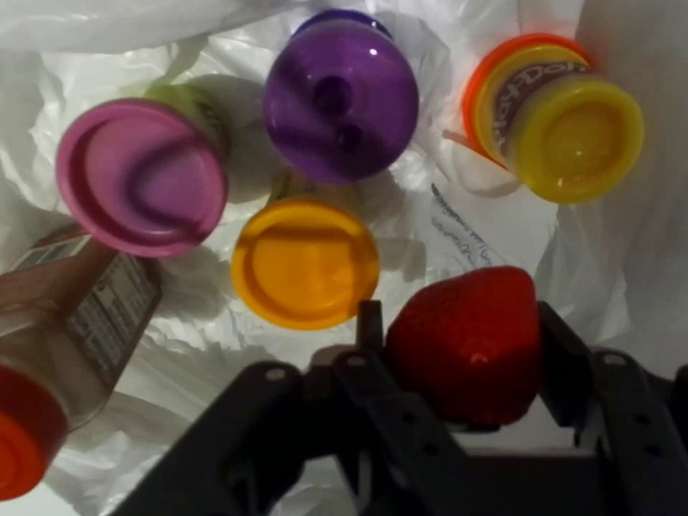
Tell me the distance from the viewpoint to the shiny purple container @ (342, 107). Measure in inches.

5.8 inches

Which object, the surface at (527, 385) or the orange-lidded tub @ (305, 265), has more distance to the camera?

The orange-lidded tub @ (305, 265)

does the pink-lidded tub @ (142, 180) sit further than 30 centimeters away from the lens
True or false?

False

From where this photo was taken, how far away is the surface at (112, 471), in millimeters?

195 millimeters

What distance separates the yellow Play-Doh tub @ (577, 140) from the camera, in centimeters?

15.5 centimeters

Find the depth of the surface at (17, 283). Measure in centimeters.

18.5 centimeters

